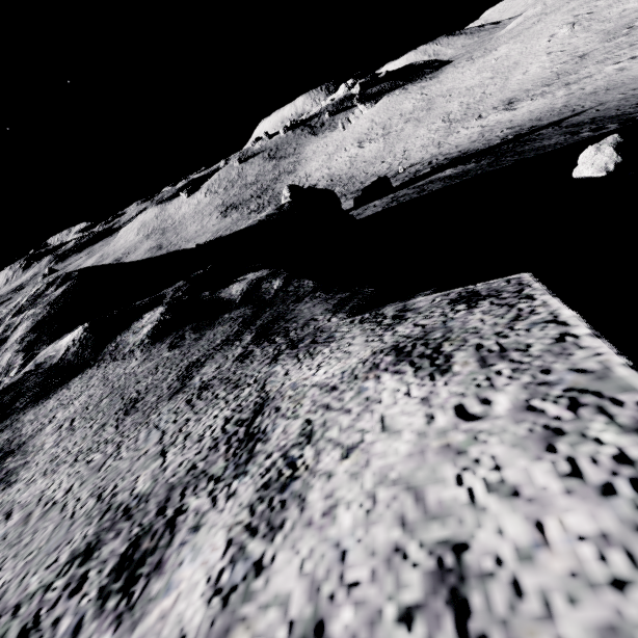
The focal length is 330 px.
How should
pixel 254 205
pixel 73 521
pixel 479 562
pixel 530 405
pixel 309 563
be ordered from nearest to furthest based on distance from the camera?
pixel 479 562, pixel 309 563, pixel 530 405, pixel 73 521, pixel 254 205

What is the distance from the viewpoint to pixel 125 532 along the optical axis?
1095 mm

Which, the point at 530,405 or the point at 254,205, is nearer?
the point at 530,405

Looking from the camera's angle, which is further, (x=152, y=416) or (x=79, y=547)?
(x=152, y=416)

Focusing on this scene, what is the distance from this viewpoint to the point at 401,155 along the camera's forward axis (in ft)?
139

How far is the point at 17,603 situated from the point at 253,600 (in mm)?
900

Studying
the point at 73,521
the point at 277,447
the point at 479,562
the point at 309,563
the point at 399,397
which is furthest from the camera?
the point at 73,521

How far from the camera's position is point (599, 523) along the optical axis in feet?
1.70

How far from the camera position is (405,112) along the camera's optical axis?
58172mm

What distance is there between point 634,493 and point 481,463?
0.78ft

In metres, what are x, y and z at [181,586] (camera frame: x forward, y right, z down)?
(0.81, -0.34, 0.65)

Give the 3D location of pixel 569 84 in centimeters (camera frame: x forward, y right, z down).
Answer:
(2651, 2017, -1880)

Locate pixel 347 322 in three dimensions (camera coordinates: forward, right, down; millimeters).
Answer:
(1985, 174, 22)

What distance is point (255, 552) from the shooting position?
786 millimetres

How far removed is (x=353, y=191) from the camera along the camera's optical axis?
34065 mm

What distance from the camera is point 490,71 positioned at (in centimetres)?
4601

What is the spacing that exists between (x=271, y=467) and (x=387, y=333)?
2.57 ft

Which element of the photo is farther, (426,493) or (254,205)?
(254,205)

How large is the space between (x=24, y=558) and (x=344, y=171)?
5728cm

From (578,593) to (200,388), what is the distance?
1856mm

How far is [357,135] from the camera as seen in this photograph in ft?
216

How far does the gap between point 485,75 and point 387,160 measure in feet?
63.3

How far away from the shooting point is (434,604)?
1.74ft
